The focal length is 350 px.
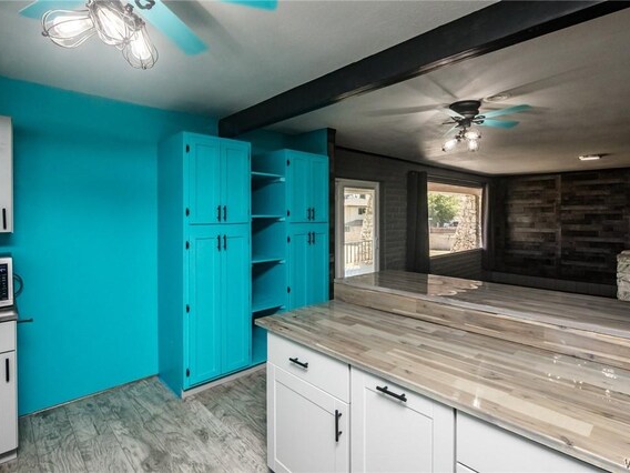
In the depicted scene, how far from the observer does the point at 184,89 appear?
8.54 feet

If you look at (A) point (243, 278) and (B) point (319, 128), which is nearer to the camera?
(A) point (243, 278)

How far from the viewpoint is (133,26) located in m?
1.33

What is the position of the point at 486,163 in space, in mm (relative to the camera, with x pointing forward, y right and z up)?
(6298, 3120, 1319)

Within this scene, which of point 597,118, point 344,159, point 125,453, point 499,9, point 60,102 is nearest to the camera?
point 499,9

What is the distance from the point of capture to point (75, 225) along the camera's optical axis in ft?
8.93

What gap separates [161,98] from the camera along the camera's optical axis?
2.79 meters

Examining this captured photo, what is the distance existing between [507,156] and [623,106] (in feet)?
8.49

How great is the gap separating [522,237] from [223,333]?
7676 millimetres

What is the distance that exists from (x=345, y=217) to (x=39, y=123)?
3219 mm

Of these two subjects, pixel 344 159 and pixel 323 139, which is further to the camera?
pixel 344 159

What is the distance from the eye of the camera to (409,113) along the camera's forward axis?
3188mm

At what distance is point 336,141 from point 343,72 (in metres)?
2.12

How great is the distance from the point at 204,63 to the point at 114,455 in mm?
2424

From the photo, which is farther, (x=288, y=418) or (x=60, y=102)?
(x=60, y=102)

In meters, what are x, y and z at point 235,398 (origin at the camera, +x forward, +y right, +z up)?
(2.81, -0.62, -1.28)

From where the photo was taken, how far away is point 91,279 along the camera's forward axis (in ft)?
9.25

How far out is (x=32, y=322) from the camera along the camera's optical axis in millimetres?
2563

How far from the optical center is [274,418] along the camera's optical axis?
6.16 ft

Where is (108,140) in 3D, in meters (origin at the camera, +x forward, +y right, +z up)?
(2.83, -1.62, 0.75)

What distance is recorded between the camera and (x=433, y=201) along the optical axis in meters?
7.00

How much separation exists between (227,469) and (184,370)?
96cm

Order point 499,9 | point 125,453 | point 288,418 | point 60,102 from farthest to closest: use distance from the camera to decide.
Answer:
point 60,102 → point 125,453 → point 288,418 → point 499,9
